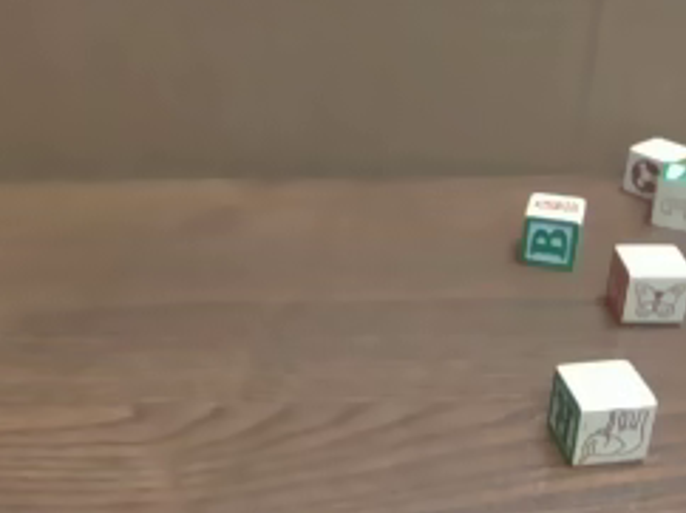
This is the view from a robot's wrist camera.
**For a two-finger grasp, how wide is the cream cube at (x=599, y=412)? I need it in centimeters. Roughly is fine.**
4 centimeters.

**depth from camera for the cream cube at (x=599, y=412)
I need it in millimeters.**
347 millimeters.

